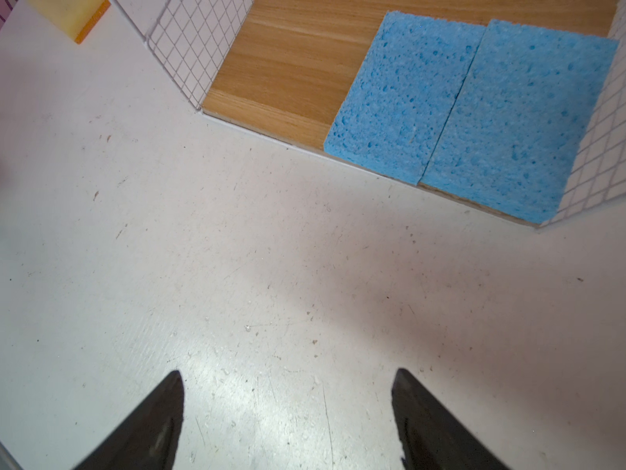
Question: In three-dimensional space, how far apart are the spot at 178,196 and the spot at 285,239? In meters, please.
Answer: 0.117 meters

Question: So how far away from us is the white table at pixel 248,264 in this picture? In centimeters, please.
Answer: 22.3 centimeters

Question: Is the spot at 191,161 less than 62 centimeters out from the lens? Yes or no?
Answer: yes

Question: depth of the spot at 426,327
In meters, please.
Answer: 0.198 meters

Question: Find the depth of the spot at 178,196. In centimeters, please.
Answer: 24.6 centimeters

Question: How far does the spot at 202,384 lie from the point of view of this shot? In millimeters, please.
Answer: 208 millimeters

